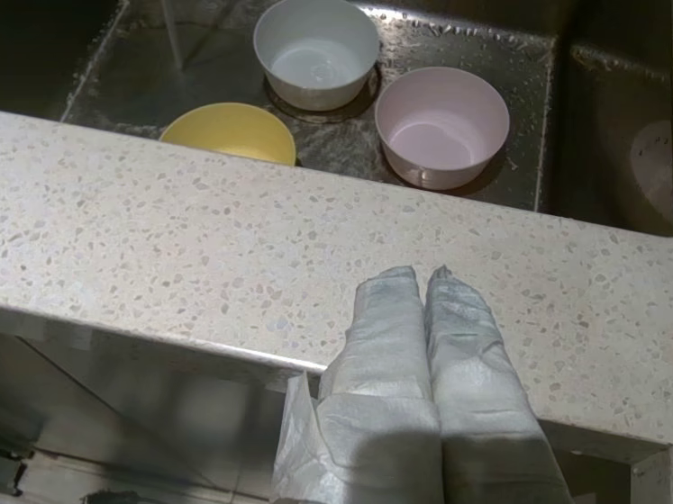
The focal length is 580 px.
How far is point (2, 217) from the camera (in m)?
0.264
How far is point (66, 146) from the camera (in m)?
0.280
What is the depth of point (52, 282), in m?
0.252
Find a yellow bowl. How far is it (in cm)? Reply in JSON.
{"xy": [234, 129], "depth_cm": 52.4}
